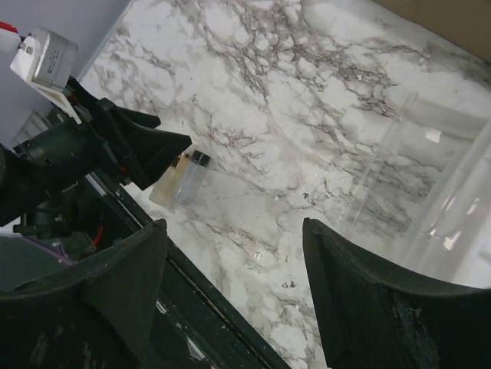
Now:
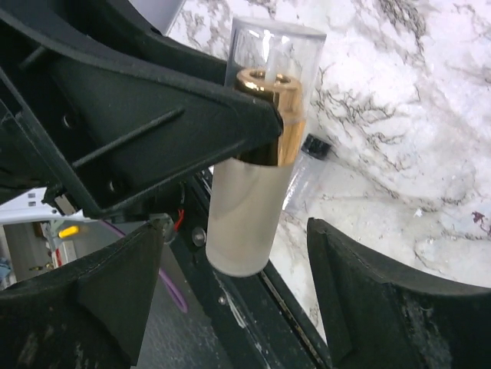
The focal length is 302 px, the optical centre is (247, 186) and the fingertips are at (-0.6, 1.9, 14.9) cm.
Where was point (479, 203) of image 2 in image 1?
[305, 187]
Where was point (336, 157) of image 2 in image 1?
[224, 170]
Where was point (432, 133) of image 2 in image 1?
[278, 150]
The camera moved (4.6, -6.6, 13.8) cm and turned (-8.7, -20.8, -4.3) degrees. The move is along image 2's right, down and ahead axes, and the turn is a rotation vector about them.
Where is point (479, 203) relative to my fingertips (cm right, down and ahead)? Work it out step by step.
Same point in image 1: (305, 187)
Lens distortion: small
With the camera's turn undone = (305, 187) rotated by (8.7, 20.8, 4.3) degrees = (436, 147)
Shift in y = 147 - 203 = -56 px
Pixels from centre = 147 - 186 = -39 px
Depth = (focal length * move down - pixels from centre * move ahead) / shift = (302 * (-6.6) - (-39) * 13.8) / (-56) = (-1993.2 - (-538.2)) / (-56) = -1455 / (-56) = 26.0 cm
Right of the camera ~ 20.3 cm
Down from the camera ~ 1.4 cm
Offset = (right, down, depth) - fingertips = (20.3, 1.4, 26.0) - (-0.6, 1.9, 14.9) = (20.9, -0.5, 11.1) cm
Would closing now pinch that exact spot? no
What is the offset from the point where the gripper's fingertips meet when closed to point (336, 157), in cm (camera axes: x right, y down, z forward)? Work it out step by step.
Same point in image 1: (224, 170)
Lens distortion: small
With the camera's turn undone = (224, 170) rotated by (8.7, 20.8, 4.3) degrees = (340, 124)
Shift in y = 124 - 157 = -33 px
Pixels from centre = 124 - 186 = -62 px
Depth = (focal length * move down - pixels from centre * move ahead) / shift = (302 * (-6.6) - (-62) * 13.8) / (-33) = (-1993.2 - (-855.6)) / (-33) = -1137.6 / (-33) = 34.5 cm
Right of the camera = (x - centre x) * depth / focal length = (336 - 247) * 34.5 / 302 = 10.2 cm
Down from the camera = (y - centre y) * depth / focal length = (157 - 186) * 34.5 / 302 = -3.3 cm
Offset = (right, down, depth) - fingertips = (10.2, -3.3, 34.5) - (-0.6, 1.9, 14.9) = (10.8, -5.2, 19.6) cm
Would closing now pinch that exact spot? no
